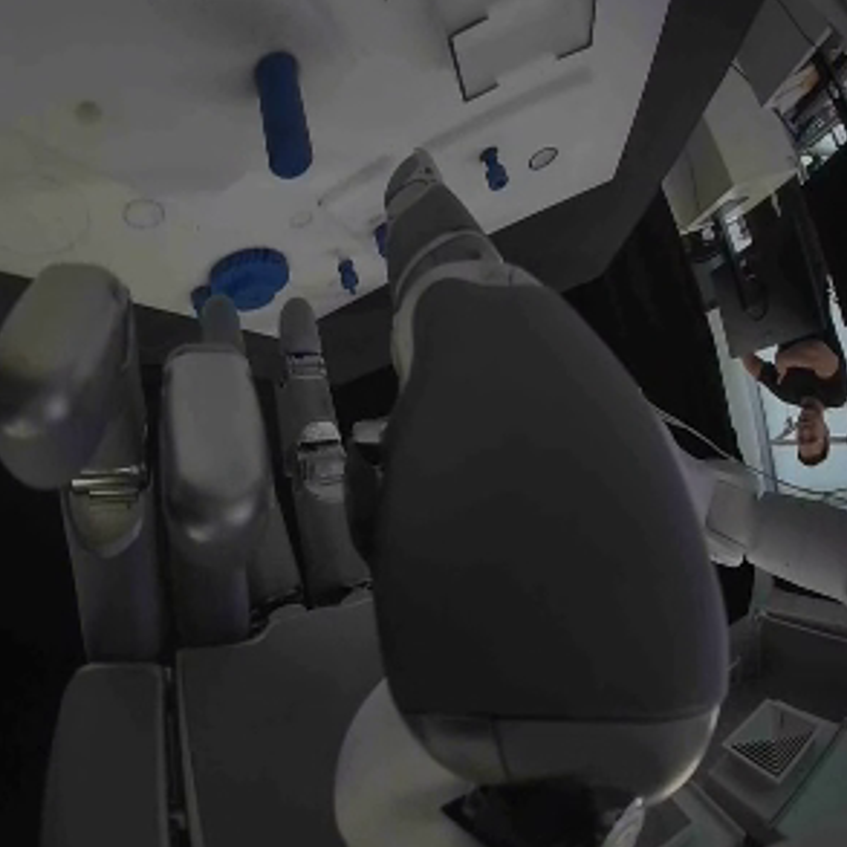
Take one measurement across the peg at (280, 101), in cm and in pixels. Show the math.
Actual span ≈ 4.2 cm
Opposite edges: (272, 54), (294, 177)
Span in pixels = √((294 − 272)² + (177 − 54)²) = 125 px
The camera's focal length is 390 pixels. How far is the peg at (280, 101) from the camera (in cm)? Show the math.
Distance from the camera = focal length × actual span / span in pixels = 390 × 4.2 / 125 = 13.1 cm
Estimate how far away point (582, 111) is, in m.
0.211
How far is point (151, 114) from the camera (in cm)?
12.5
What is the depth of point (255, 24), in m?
0.110
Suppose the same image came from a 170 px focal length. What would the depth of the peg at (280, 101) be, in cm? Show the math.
Distance from the camera = focal length × actual span / span in pixels = 170 × 4.2 / 125 = 5.7 cm
